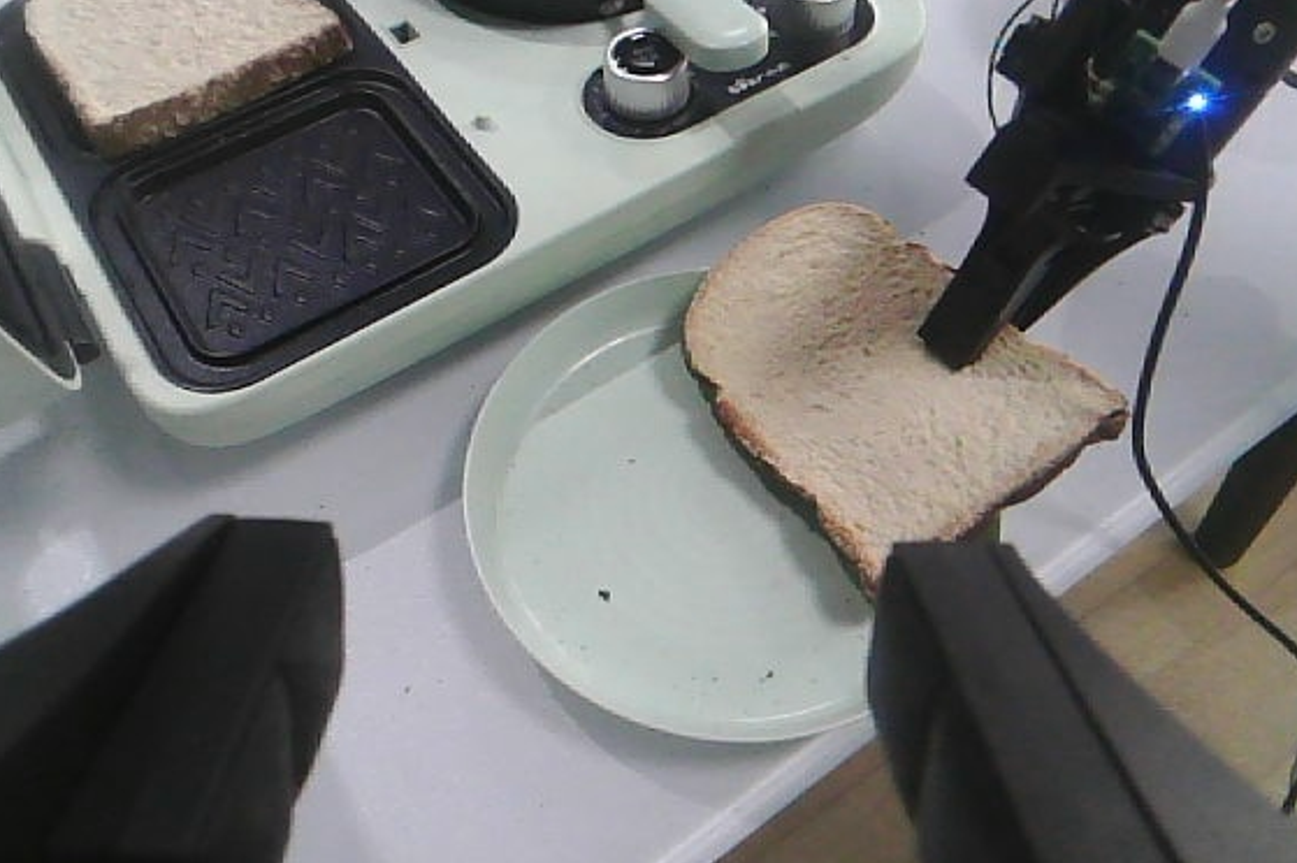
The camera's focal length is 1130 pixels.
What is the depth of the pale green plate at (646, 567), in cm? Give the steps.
Physical span ≈ 16.4 cm
Opposite edges: (541, 331), (748, 739)
Span in pixels = sqrt((748 - 541)^2 + (739 - 331)^2) = 458 px
Depth = focal length * physical span / span in pixels = 1130 * 16.4 / 458 = 40.5 cm
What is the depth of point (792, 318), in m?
0.416
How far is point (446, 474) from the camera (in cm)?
42.0
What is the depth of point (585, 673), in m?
0.369
